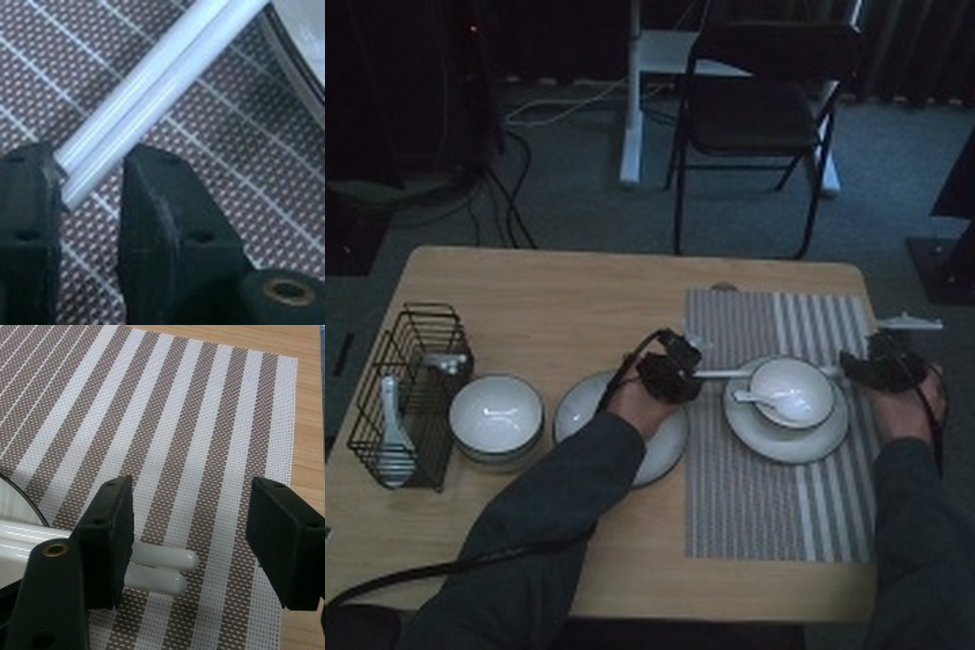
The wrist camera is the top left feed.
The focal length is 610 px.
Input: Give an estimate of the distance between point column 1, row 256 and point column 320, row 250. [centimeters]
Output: About 8.0 centimeters
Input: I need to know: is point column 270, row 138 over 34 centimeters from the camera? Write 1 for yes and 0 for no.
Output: 0
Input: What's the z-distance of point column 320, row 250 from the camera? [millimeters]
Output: About 136 millimeters
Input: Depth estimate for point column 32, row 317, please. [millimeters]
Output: About 77 millimeters
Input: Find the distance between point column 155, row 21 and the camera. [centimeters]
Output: About 15.3 centimeters
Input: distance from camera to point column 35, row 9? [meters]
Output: About 0.149 meters
